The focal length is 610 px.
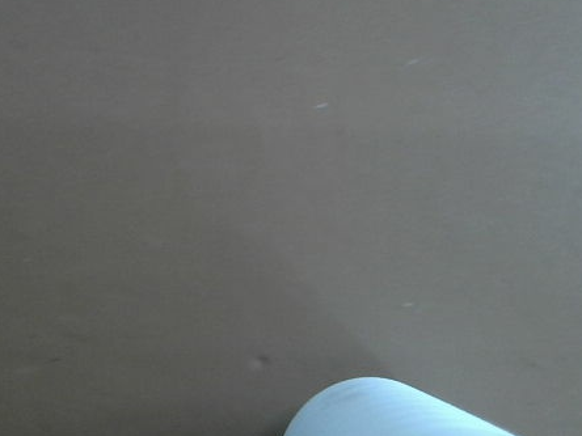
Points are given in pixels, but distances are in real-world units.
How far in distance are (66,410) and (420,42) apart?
172 mm

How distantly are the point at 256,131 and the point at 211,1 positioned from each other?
4.6 centimetres

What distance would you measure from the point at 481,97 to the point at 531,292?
69 millimetres

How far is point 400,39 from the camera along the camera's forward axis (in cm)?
21.0

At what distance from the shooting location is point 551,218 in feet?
0.705

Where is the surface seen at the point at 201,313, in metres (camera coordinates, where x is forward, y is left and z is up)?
(0.204, 0.030, -0.032)

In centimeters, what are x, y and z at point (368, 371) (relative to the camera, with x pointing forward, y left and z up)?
(20.9, -2.6, -5.2)

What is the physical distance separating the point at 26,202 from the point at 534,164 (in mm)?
172

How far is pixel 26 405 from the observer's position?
0.649 ft

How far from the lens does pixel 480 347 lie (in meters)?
0.213

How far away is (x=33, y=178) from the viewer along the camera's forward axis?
19.8cm

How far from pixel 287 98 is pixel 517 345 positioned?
0.114m

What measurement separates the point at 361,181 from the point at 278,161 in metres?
0.029

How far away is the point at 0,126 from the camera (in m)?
0.197

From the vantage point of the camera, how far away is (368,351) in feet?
0.685

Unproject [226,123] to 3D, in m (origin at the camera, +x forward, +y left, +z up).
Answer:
(0.204, 0.022, 0.032)

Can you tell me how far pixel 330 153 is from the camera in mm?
208

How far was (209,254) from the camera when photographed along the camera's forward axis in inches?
8.02
